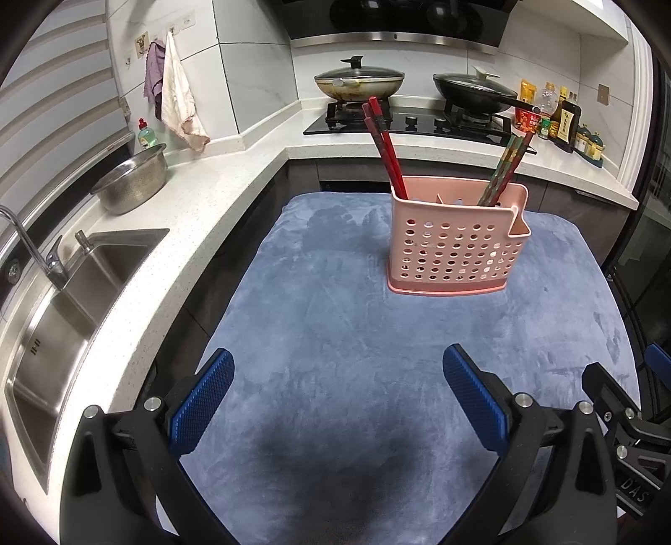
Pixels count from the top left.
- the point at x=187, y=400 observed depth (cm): 6.7
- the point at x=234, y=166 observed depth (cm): 59.3
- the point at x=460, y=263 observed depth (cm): 29.1
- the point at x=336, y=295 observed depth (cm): 35.6
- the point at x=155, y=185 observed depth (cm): 55.8
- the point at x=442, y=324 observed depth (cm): 30.7
